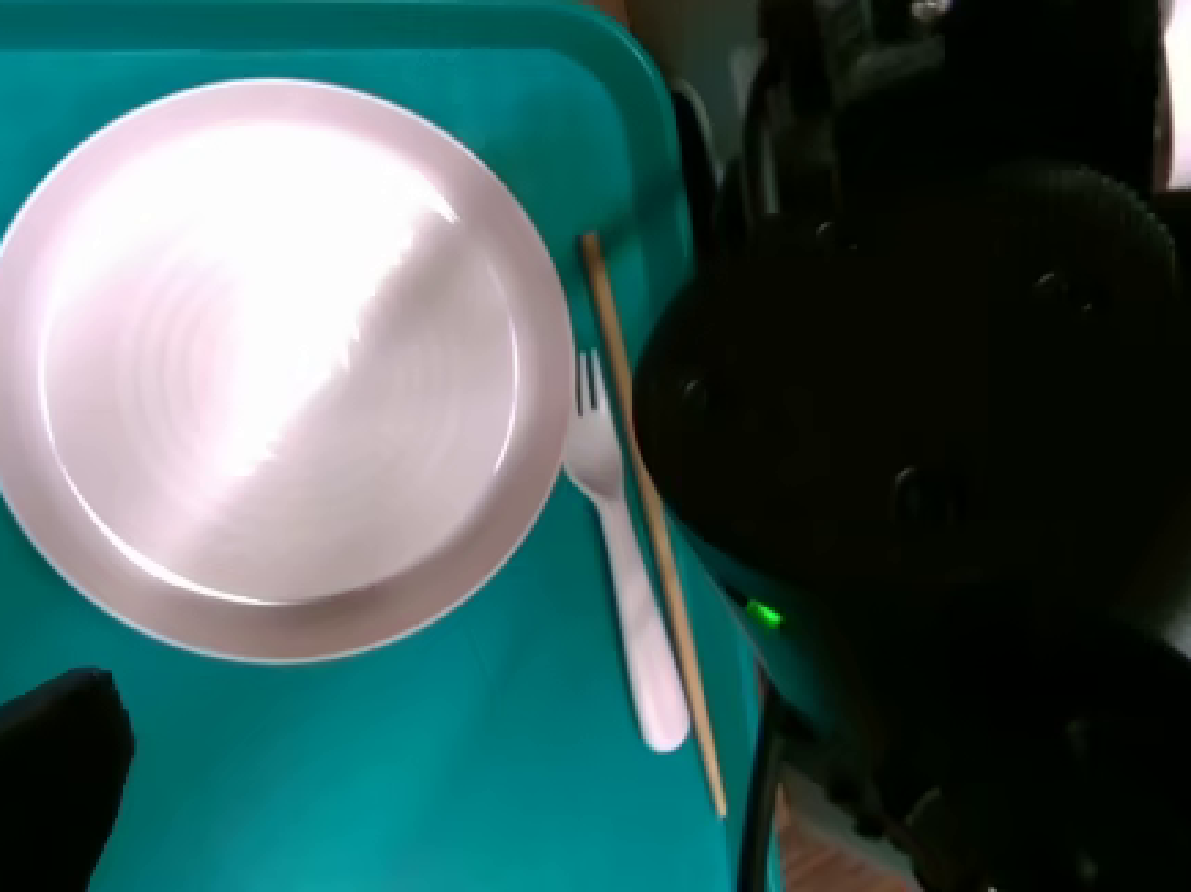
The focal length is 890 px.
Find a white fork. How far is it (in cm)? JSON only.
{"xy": [590, 452], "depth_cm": 33.4}
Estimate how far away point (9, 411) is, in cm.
25.8
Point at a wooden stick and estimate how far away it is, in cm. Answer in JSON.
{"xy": [590, 239], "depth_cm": 33.9}
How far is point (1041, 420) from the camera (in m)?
0.081
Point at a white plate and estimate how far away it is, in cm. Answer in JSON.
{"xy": [272, 346], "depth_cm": 29.6}
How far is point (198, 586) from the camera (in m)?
0.283
